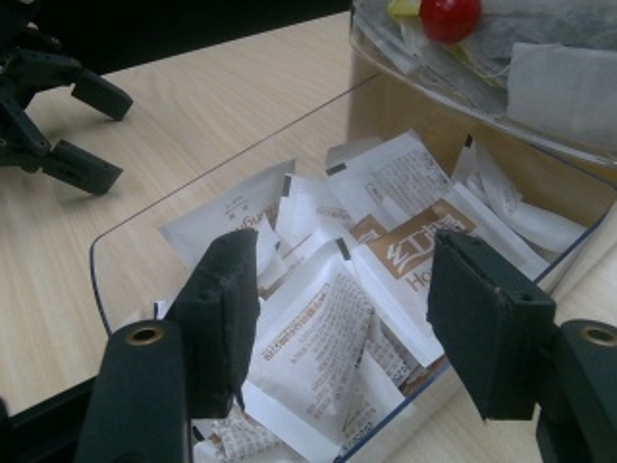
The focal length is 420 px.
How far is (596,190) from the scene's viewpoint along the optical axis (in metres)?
0.153

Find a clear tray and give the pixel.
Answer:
[105, 253]

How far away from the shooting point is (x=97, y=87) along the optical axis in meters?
0.319

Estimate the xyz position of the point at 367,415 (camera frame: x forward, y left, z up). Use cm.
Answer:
(13.9, -2.0, -6.1)

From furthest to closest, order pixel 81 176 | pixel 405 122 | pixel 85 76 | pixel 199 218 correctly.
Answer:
pixel 85 76 → pixel 81 176 → pixel 405 122 → pixel 199 218

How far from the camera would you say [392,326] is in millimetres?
148

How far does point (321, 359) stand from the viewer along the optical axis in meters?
0.138

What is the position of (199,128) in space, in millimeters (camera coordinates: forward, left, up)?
(329, 86, 81)

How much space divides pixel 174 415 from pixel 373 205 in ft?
0.477

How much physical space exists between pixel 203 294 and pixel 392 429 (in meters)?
0.097

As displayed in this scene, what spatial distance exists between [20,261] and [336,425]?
0.671 feet

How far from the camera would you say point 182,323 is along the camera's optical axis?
0.230ft

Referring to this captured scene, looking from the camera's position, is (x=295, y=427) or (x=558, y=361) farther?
(x=295, y=427)

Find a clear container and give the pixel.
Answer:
[573,95]

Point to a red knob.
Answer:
(450, 18)

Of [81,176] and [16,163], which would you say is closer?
[16,163]

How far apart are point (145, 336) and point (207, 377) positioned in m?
0.013

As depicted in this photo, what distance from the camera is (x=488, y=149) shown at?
181 millimetres

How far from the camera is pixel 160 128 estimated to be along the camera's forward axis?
1.078ft

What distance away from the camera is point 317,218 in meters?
0.183
